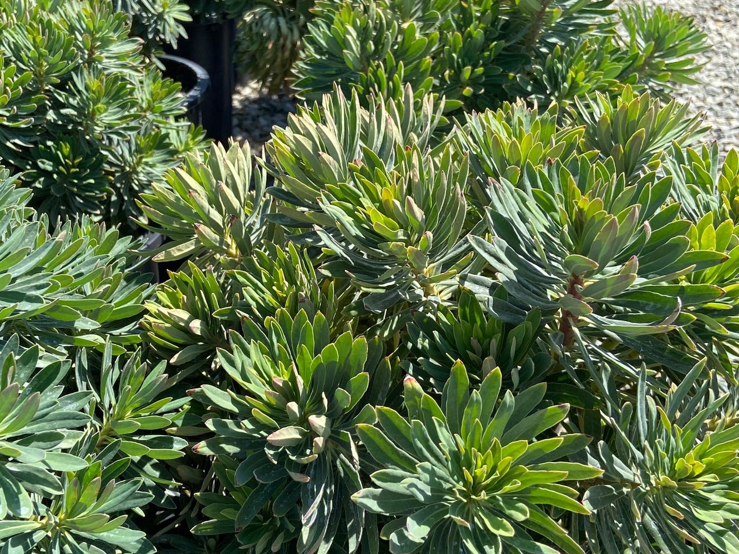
Estimate the distance from the camera to the black nursery pot at pixel <218, 70>.
[A] 0.73 meters [B] 2.99 meters [C] 1.48 meters [D] 6.03 meters
Answer: [B] 2.99 meters
Estimate the distance from the camera to the spot at <521, 295>.
[A] 4.89 meters [B] 2.52 meters [C] 9.47 meters [D] 1.30 meters
Answer: [D] 1.30 meters
Estimate the distance from the camera to the spot at <538, 485>.
[A] 0.82 meters [B] 1.26 meters [C] 1.93 meters
Answer: [B] 1.26 meters
Estimate the distance from the camera to the plastic pot rim at pixel <200, 84>.
[A] 2.42 meters [B] 4.62 meters [C] 1.27 meters
Answer: [A] 2.42 meters
Estimate the distance from the camera to the spot at <313, 518>.
[A] 1.29 meters [B] 0.65 meters
Answer: [A] 1.29 meters
Estimate the distance from the camera to the spot at <288, 353>.
[A] 4.01 meters [B] 6.98 meters [C] 2.30 meters [D] 1.32 meters
Answer: [D] 1.32 meters
